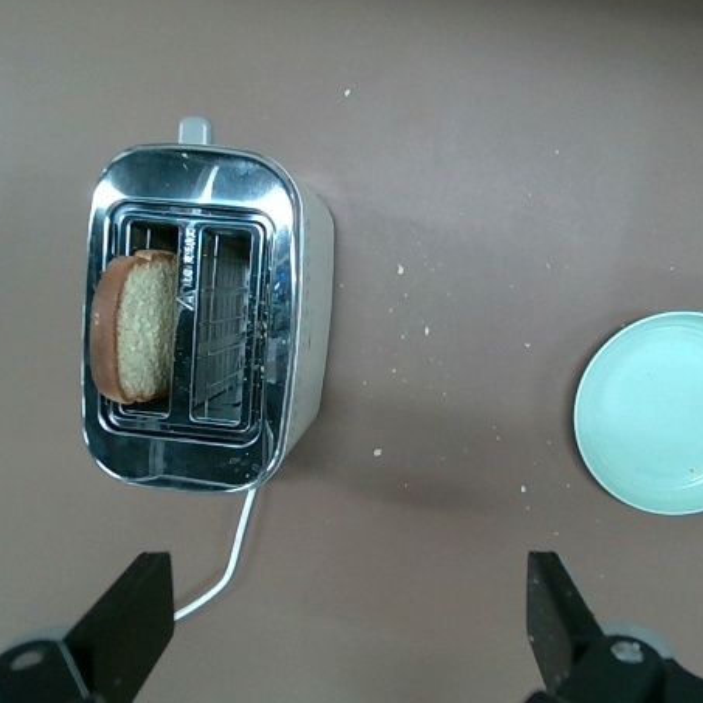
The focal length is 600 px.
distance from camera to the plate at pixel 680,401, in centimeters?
around 58.7 centimeters
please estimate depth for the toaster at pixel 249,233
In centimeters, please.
around 42.4 centimeters
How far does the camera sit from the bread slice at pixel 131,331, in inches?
around 15.8 inches
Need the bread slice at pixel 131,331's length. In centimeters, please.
around 9.9 centimeters
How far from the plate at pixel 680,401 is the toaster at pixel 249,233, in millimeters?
around 439 millimeters
